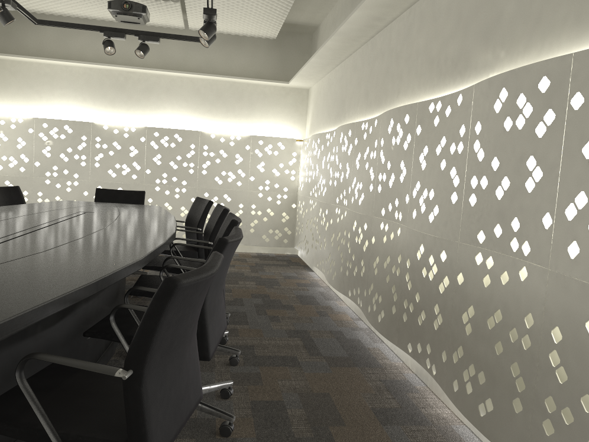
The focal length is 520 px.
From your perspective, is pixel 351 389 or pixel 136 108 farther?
pixel 136 108

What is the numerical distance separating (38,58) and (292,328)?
428cm

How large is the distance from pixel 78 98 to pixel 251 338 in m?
4.12

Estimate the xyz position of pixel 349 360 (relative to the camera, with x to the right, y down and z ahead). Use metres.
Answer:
(0.30, 0.76, 2.87)

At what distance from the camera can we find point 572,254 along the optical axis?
5.29ft

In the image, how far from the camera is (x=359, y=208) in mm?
3615

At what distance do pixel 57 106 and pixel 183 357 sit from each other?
5417 mm

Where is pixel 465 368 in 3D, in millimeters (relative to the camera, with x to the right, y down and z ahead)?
(674, 584, 2070)

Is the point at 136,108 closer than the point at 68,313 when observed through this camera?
No

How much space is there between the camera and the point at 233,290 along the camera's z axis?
4331mm

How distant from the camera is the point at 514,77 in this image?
5.96ft

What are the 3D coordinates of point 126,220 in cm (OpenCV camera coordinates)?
(-98, 0, 307)

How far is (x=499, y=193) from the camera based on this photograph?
204 cm

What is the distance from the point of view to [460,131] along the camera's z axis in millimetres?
2383

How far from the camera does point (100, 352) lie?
8.05 ft

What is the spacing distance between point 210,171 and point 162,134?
68 centimetres

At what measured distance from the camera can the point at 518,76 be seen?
180 cm

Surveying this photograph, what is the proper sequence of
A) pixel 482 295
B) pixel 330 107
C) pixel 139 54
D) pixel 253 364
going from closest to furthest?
pixel 482 295 → pixel 253 364 → pixel 139 54 → pixel 330 107

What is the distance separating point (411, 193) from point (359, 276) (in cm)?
103

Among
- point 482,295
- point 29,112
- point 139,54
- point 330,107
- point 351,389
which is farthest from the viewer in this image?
point 29,112

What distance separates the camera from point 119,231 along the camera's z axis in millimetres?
2574

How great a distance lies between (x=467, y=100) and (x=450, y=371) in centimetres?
114

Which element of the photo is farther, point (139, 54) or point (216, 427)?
point (139, 54)
